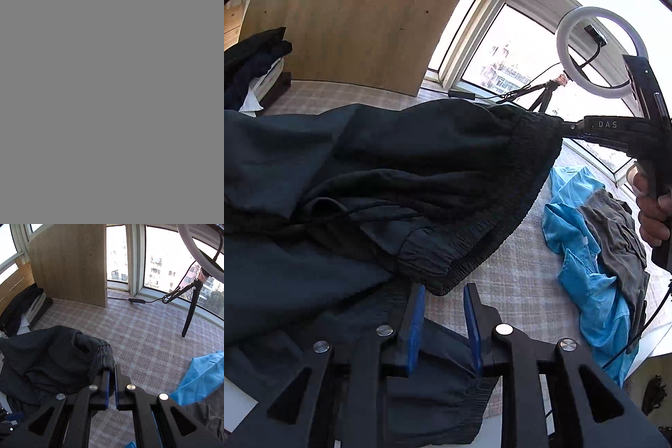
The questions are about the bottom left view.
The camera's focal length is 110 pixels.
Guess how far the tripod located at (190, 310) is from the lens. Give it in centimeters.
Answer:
24.7
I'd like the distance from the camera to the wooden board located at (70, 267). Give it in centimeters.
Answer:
33.0
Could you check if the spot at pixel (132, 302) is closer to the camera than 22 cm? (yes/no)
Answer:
No.
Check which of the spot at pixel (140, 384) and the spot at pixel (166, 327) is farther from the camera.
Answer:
spot at pixel (166, 327)
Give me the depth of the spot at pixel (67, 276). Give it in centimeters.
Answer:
37.0
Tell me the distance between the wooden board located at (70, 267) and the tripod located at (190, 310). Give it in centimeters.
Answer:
45.1
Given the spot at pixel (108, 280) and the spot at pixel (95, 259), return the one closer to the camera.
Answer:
spot at pixel (95, 259)
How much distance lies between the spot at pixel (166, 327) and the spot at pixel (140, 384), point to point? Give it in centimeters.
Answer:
20.4
